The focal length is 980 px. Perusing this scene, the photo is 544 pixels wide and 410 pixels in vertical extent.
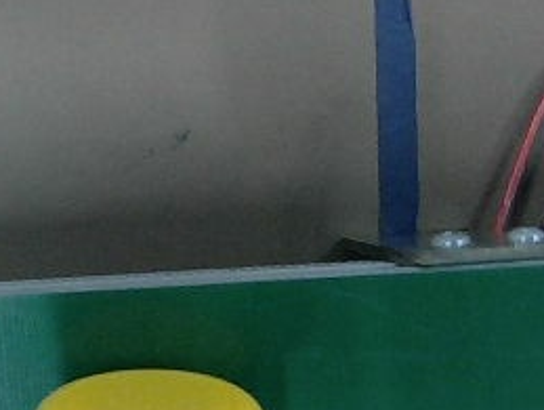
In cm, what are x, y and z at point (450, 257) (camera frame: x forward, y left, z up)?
(18.8, -3.3, -1.0)

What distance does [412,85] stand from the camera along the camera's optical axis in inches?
10.23

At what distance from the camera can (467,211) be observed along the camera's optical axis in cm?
26.1

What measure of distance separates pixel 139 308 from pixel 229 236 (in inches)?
2.97

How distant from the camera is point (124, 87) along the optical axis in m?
0.25

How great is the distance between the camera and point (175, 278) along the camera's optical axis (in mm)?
185

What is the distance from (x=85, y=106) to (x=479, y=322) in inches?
4.66

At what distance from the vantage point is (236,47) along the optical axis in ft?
0.84

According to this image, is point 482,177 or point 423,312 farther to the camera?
point 482,177

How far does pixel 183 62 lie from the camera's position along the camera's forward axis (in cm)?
25.5

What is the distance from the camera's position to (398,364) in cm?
18.7

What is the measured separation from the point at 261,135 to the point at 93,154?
0.145 ft

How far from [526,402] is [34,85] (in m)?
0.14

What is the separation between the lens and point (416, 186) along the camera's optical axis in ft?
0.85

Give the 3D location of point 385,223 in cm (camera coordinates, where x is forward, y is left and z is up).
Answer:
(25.9, -2.9, -0.5)

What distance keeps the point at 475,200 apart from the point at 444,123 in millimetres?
22

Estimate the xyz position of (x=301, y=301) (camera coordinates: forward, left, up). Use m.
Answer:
(0.185, -0.005, -0.018)

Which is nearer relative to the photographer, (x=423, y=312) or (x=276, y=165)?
(x=423, y=312)

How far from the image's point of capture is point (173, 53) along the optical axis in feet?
0.83

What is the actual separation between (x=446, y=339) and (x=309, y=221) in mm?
76
